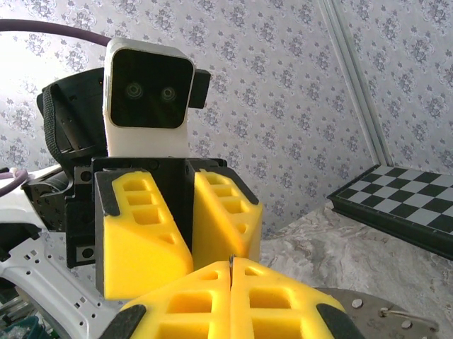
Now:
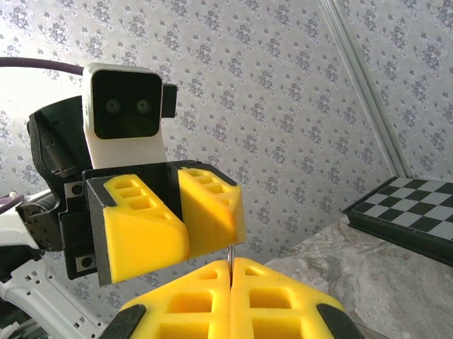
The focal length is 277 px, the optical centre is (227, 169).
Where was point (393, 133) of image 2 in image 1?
[377, 122]
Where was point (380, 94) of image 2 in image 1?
[368, 84]
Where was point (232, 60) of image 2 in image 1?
[225, 43]
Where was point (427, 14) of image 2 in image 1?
[418, 8]
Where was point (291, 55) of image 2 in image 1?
[284, 41]
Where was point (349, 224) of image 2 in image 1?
[333, 209]
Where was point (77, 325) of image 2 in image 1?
[77, 305]
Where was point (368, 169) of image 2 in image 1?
[352, 156]
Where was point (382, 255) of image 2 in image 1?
[363, 238]
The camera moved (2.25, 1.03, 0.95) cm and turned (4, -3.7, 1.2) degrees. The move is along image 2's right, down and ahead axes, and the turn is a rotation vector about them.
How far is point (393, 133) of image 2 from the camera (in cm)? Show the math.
Same point in image 1: (377, 122)
Lens distortion: small
Without the rotation = (377, 122) rotated by (-4, 3.7, -1.2) degrees = (398, 137)
Disparity in x = 398 - 393 = 5 px, too small to triangulate
Depth by eye ≈ 76.4 cm
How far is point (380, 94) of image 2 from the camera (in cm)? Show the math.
Same point in image 1: (368, 84)
Lens distortion: small
Without the rotation = (368, 84) rotated by (-4, 3.7, -1.2) degrees = (387, 99)
Disparity in x = 387 - 380 = 7 px, too small to triangulate
Depth by eye ≈ 74.0 cm
